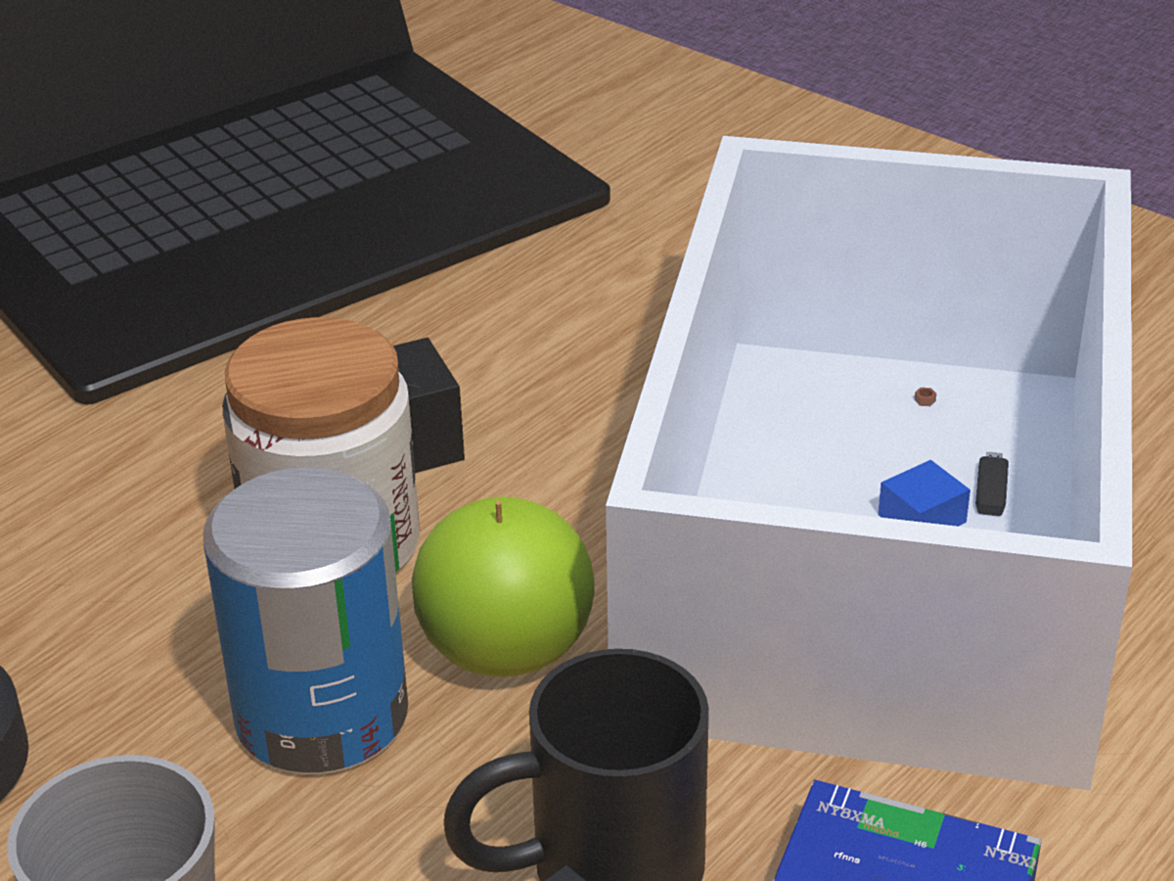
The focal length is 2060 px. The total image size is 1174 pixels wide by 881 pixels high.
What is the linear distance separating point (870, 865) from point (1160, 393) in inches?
15.24

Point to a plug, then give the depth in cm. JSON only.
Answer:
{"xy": [992, 484], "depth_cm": 98.4}

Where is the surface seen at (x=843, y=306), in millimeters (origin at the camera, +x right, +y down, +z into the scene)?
(133, -69, 1067)

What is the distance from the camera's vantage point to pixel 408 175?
4.020ft

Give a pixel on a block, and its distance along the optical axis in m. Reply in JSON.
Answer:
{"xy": [925, 496], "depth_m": 0.957}

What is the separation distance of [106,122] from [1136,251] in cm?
61.7

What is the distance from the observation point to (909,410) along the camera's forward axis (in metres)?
1.044

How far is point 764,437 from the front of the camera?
3.376 feet

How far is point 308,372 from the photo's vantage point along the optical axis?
0.903m

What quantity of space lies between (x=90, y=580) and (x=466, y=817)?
0.914 feet

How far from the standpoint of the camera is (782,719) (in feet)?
2.795

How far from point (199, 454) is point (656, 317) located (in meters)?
0.260

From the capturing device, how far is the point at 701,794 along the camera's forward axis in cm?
77.3

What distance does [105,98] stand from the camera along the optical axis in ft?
4.112

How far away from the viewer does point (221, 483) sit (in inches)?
39.85

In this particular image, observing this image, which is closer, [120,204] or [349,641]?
[349,641]

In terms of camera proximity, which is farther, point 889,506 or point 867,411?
point 867,411

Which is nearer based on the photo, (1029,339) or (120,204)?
(1029,339)

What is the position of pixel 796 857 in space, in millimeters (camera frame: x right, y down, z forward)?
(79, 158, 778)
